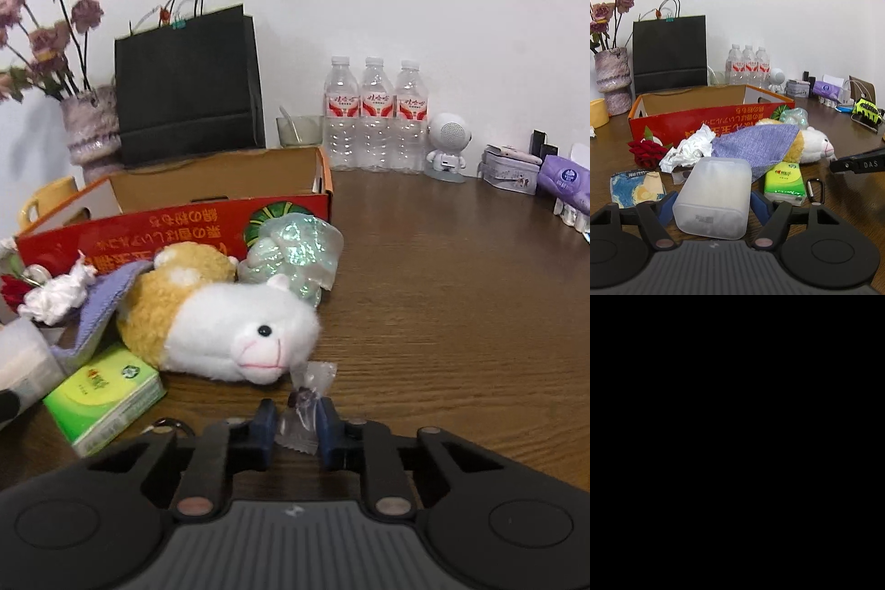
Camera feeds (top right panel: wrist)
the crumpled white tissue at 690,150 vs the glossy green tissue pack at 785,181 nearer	The glossy green tissue pack.
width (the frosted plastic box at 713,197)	56 mm.
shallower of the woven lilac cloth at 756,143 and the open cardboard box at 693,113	The woven lilac cloth.
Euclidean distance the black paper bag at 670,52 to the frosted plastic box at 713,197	535 mm.
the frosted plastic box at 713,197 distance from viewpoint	126 mm.
